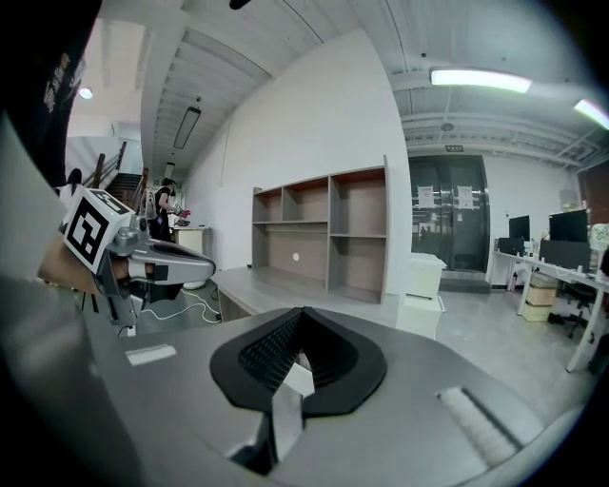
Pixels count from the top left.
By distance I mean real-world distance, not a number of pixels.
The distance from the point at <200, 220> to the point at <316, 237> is 254.2 cm.
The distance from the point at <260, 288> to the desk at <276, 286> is 8.4 cm.
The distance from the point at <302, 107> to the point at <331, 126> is 39.3 cm.
